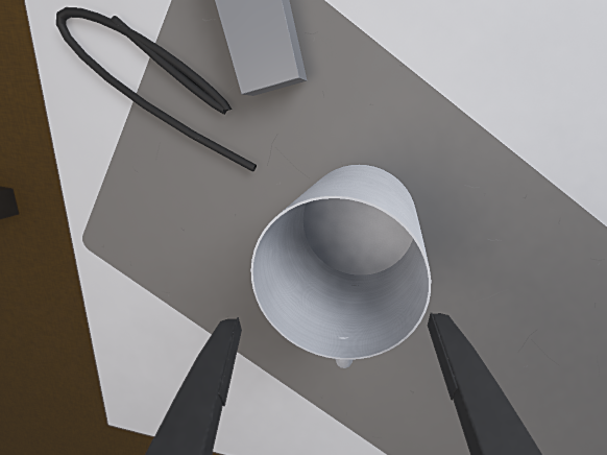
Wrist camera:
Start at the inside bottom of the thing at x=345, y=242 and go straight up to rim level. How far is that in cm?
10cm.
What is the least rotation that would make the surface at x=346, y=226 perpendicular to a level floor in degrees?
90°.
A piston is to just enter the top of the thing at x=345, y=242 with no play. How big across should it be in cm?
9cm.
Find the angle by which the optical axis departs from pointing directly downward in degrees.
23°.
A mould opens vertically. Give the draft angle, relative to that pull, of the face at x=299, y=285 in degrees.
0°.
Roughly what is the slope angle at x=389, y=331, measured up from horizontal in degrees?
90°.
